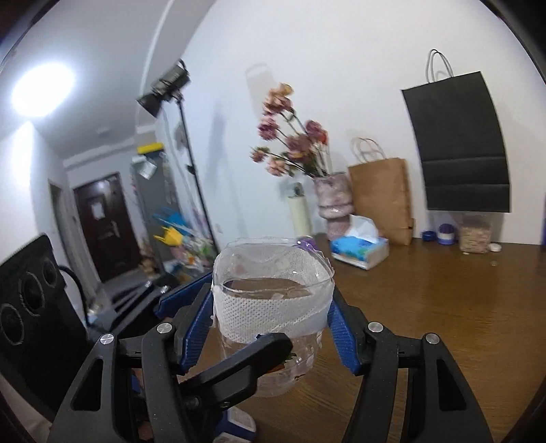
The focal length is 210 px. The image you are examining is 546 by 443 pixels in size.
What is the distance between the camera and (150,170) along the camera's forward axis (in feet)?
7.768

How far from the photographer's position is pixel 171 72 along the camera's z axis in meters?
0.765

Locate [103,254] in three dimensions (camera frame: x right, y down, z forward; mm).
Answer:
(-3338, 464, 3211)

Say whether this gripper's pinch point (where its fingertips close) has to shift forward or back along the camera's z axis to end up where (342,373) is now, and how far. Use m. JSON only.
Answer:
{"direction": "forward", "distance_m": 0.102}

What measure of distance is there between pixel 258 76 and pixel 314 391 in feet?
3.906

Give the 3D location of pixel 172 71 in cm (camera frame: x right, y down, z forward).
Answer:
(-51.0, -83.7, 76.2)

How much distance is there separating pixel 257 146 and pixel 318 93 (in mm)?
475

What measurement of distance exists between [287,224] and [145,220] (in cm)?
216.5

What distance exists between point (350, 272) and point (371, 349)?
478 mm

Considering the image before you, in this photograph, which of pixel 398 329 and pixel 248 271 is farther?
pixel 398 329

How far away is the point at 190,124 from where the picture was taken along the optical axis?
5.296 feet

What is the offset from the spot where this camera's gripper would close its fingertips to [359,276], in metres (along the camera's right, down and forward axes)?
(0.216, 0.074, 0.340)

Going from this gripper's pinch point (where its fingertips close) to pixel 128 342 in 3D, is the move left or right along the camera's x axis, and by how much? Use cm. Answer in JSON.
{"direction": "left", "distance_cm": 6.0}

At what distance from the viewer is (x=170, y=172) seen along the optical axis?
2.535 metres

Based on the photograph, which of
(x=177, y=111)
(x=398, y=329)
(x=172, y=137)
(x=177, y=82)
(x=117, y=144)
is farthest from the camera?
(x=117, y=144)

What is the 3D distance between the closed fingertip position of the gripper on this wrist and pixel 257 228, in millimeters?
1220

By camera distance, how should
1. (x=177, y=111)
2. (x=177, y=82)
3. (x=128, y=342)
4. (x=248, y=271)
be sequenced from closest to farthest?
(x=128, y=342) → (x=248, y=271) → (x=177, y=82) → (x=177, y=111)

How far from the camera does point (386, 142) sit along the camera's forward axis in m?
0.556

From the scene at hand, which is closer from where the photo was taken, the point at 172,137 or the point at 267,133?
the point at 267,133

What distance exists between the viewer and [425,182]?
416 millimetres

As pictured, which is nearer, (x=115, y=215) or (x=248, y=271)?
(x=248, y=271)

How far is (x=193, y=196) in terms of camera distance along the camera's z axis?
2117mm

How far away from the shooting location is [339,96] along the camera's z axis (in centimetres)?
60.7

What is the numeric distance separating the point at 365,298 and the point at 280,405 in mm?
271

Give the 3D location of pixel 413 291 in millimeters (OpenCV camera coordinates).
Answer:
(294, 122, 344)

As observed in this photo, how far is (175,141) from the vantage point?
2.047 m

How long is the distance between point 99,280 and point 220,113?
13.533 feet
